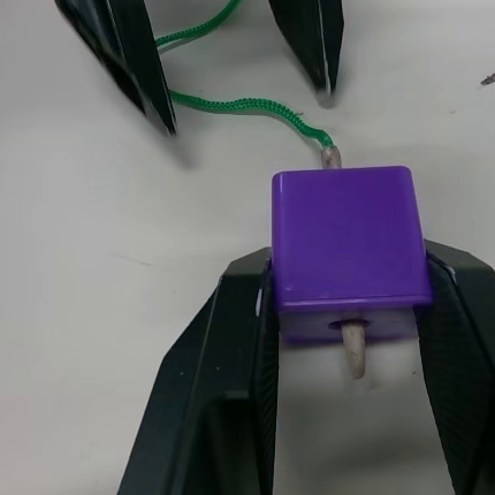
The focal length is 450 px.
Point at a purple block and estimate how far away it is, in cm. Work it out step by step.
Position in the image: (349, 246)
Endpoints: (344, 168), (355, 321)
Size in pixels = √((355 - 344)² + (321 - 168)²) = 153 px
Actual size ≈ 3.1 cm
Distance = focal length · actual size / size in pixels = 450 · 3.1 / 153 = 9.1 cm
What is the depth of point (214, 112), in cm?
13.7
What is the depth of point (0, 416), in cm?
9.8
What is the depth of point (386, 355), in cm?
10.1
